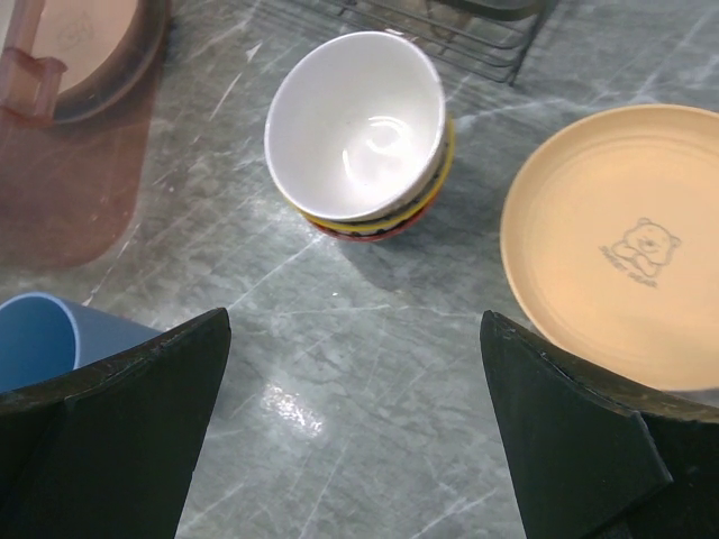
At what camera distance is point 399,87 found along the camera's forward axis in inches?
10.95

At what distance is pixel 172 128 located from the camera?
1.467 feet

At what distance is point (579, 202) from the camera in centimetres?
32.9

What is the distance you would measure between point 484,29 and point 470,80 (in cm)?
5.0

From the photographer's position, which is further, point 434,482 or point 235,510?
point 235,510

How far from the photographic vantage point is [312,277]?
372 mm

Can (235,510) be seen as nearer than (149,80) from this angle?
Yes

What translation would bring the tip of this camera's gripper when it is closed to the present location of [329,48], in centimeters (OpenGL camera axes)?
(-1.9, 15.5, -12.6)

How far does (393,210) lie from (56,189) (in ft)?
1.309

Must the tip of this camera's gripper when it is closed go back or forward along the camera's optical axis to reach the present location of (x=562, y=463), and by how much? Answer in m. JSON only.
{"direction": "back", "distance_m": 0.063}

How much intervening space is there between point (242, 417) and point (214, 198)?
0.200 metres

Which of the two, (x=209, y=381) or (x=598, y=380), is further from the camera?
(x=209, y=381)

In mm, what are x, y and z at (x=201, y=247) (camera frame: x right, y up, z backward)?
(-153, 18, -405)

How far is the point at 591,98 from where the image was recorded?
354 mm

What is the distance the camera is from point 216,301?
0.388m

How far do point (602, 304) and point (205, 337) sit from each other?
0.923 ft

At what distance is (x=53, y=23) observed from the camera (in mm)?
482

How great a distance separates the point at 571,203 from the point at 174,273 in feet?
1.125

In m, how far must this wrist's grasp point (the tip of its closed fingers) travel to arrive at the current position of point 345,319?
0.209

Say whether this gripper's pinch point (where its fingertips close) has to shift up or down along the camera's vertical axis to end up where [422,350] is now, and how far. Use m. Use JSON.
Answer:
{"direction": "down", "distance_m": 0.045}

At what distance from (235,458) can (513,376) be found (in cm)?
30.2

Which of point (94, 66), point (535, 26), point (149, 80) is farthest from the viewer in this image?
point (149, 80)

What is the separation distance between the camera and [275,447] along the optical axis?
1.132ft

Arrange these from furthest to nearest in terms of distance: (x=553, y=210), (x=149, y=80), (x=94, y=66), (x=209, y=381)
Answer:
(x=149, y=80)
(x=94, y=66)
(x=553, y=210)
(x=209, y=381)

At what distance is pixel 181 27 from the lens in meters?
0.479

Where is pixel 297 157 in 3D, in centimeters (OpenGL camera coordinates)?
(-4.7, 7.3, -29.5)

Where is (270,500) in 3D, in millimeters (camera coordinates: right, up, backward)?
(-75, -179, -336)
